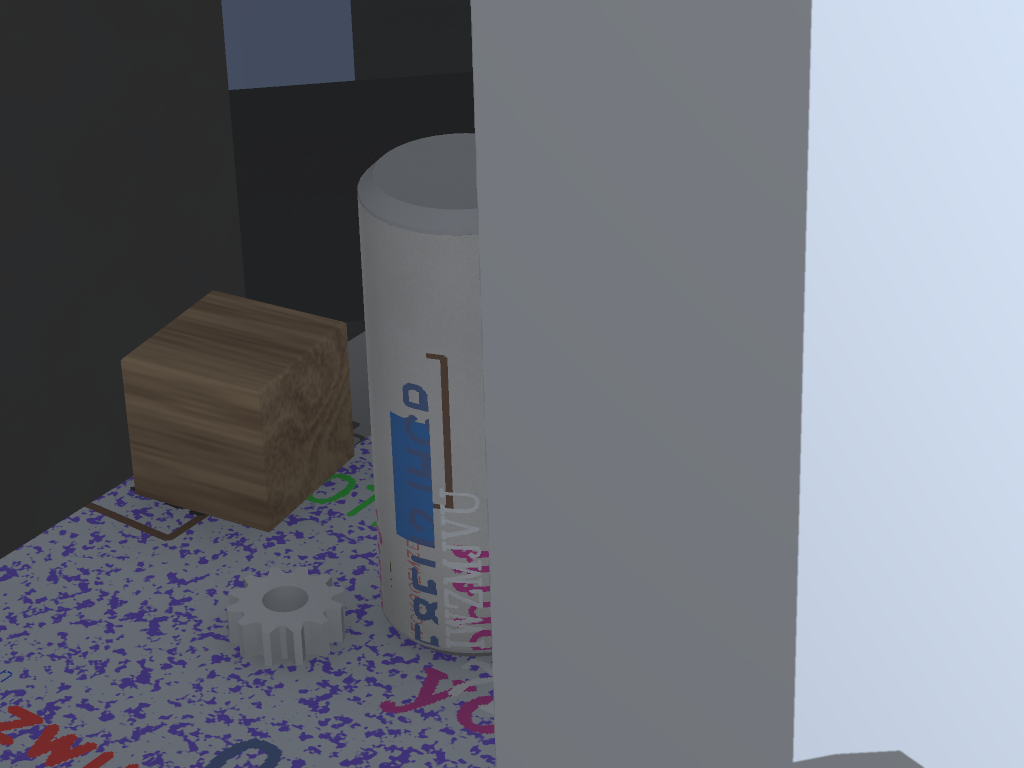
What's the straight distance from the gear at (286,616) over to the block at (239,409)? Around 69 mm.
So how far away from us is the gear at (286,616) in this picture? Depth: 718 mm.
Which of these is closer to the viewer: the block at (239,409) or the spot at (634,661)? The closer one is the spot at (634,661).
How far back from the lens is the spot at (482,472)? Maybe 685 mm.
